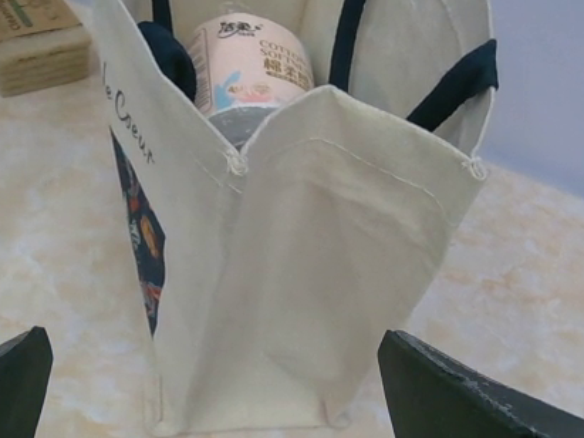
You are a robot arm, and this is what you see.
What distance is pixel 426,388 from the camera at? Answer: approximately 12 centimeters
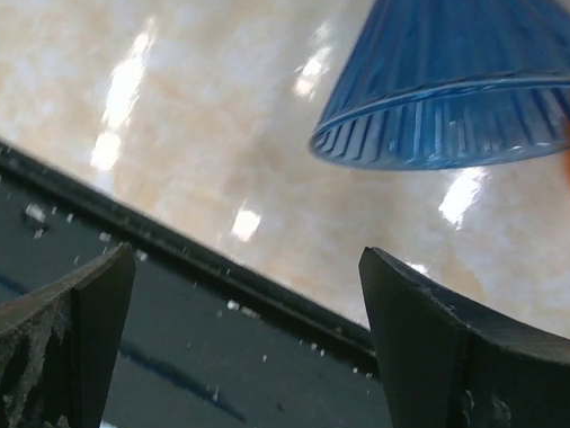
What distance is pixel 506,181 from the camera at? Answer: approximately 19 centimeters
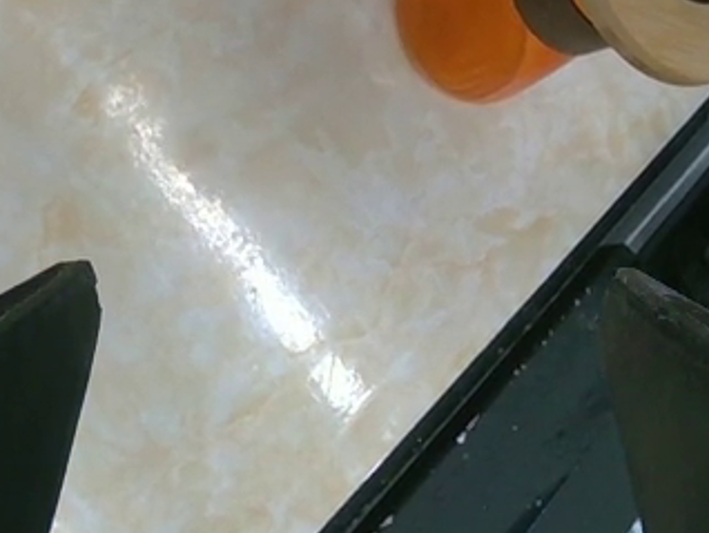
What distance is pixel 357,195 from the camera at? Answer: approximately 41 centimeters
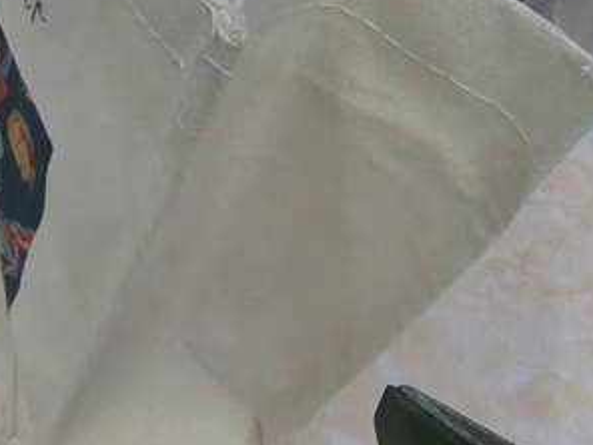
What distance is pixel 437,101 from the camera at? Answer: approximately 22 centimeters
